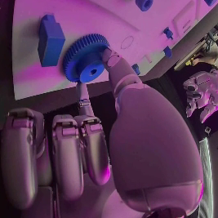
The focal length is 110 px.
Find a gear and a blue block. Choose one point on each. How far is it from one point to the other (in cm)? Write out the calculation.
Gear: at (86, 57), depth: about 11.4 cm
Blue block: at (50, 40), depth: about 5.5 cm
Gap in the image plane: about 1.3 cm
Depth gap = 11.4 - 5.5 = 5.9 cm
Distance = sqrt(gap in the image plane^2 + depth gap^2) = sqrt(1.3^2 + 5.9^2) = 6.0 cm
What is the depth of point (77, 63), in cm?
11.5
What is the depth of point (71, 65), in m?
0.113
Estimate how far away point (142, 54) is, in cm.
22.3
